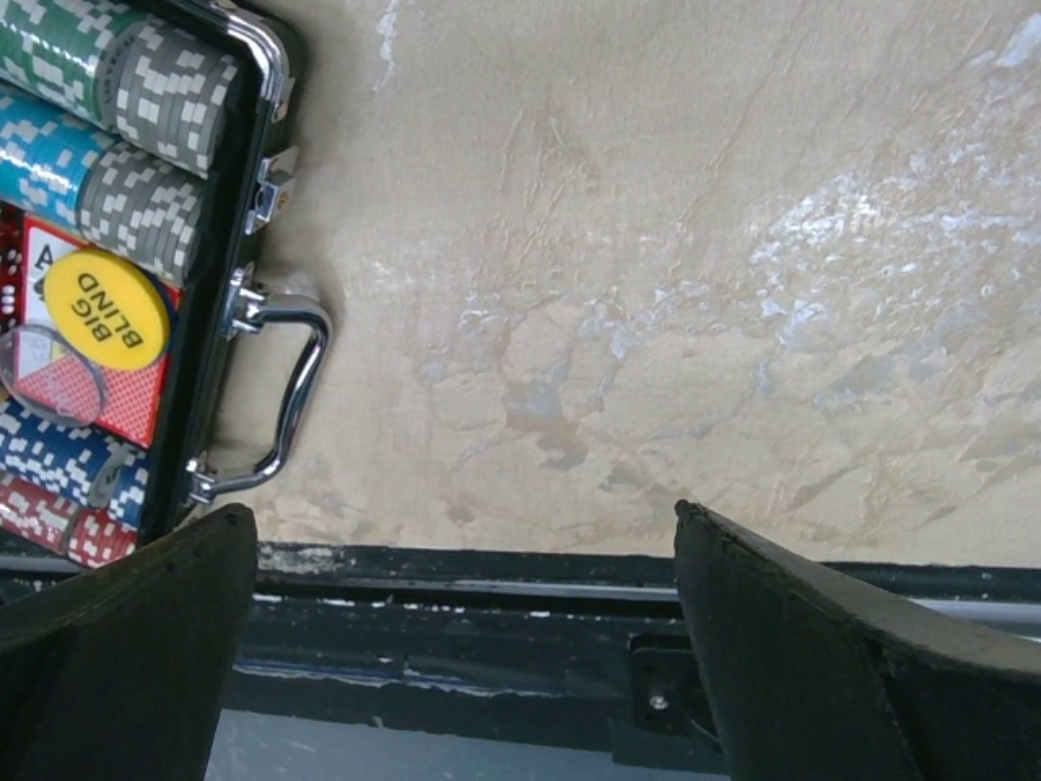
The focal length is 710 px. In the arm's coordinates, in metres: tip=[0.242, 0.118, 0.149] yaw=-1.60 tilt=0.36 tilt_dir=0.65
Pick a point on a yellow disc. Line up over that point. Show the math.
Yellow disc: at (106, 305)
Spot straight below the gripper: (552, 283)
Error right in the image ≈ -0.164 m
Error up in the image ≈ -0.007 m
Image right, in the arm's axes = (cos(yaw), sin(yaw)) = (cos(-1.60), sin(-1.60)) = (-0.029, -1.000)
Image up, in the arm's axes = (-sin(yaw), cos(yaw)) = (1.000, -0.029)
Move = error right × image right + error up × image up = -0.164 × (-0.029, -1.000) + (-0.007) × (1.000, -0.029) = (-0.002, 0.164) m
New position = tip + move = (0.242, 0.118) + (-0.002, 0.164) = (0.240, 0.282) m
Distance to move = √((-0.002)² + 0.164²) = 0.164 m
Lined up before moving (within 0.02 m)? 0.164 ≥ 0.02, so no
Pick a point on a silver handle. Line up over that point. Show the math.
Silver handle: at (254, 309)
Spot straight below the gripper: (552, 283)
Error right in the image ≈ -0.107 m
Error up in the image ≈ -0.007 m
Image right, in the arm's axes = (cos(yaw), sin(yaw)) = (cos(-1.60), sin(-1.60)) = (-0.029, -1.000)
Image up, in the arm's axes = (-sin(yaw), cos(yaw)) = (1.000, -0.029)
Move = error right × image right + error up × image up = -0.107 × (-0.029, -1.000) + (-0.007) × (1.000, -0.029) = (-0.004, 0.107) m
New position = tip + move = (0.242, 0.118) + (-0.004, 0.107) = (0.238, 0.225) m
Distance to move = √((-0.004)² + 0.107²) = 0.107 m
Lined up before moving (within 0.02 m)? 0.107 ≥ 0.02, so no
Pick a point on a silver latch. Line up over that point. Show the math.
Silver latch: at (274, 166)
Spot straight below the gripper: (552, 283)
Error right in the image ≈ -0.091 m
Error up in the image ≈ 0.045 m
Image right, in the arm's axes = (cos(yaw), sin(yaw)) = (cos(-1.60), sin(-1.60)) = (-0.029, -1.000)
Image up, in the arm's axes = (-sin(yaw), cos(yaw)) = (1.000, -0.029)
Move = error right × image right + error up × image up = -0.091 × (-0.029, -1.000) + 0.045 × (1.000, -0.029) = (0.048, 0.090) m
New position = tip + move = (0.242, 0.118) + (0.048, 0.090) = (0.290, 0.208) m
Distance to move = √(0.048² + 0.090²) = 0.102 m
Lined up before moving (within 0.02 m)? 0.102 ≥ 0.02, so no
